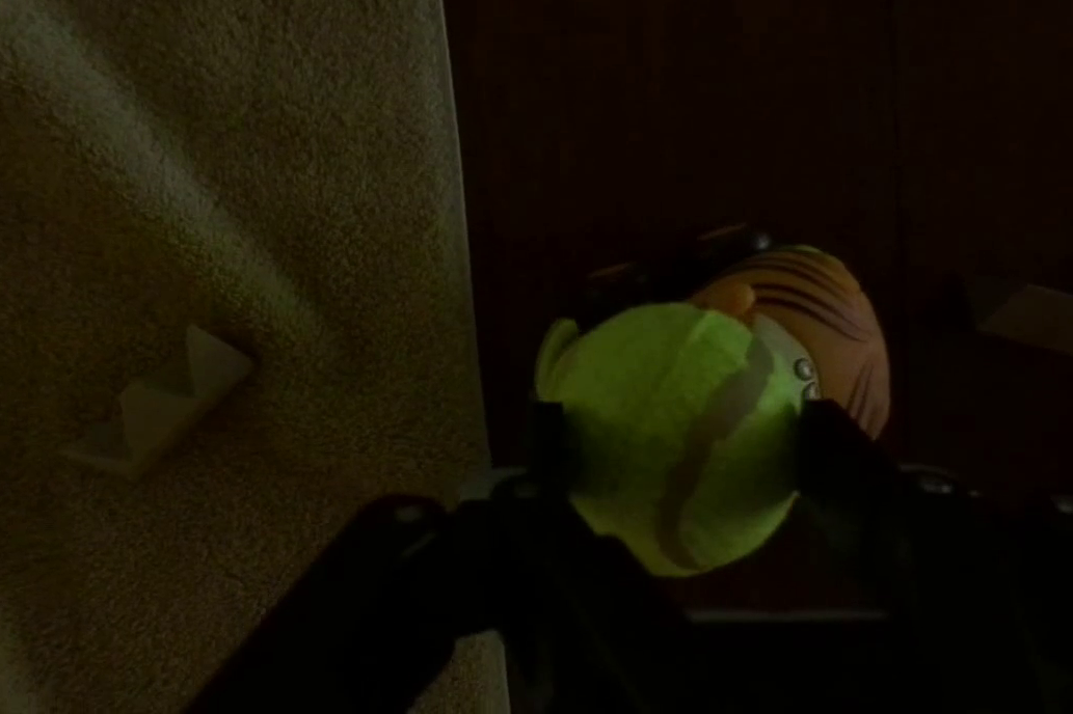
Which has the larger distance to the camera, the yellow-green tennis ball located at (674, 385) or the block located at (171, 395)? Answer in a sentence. The block, it's more distant.
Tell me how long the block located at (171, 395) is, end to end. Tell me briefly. About 5.9 cm, I think.
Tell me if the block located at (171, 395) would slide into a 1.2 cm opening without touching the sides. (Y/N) N.
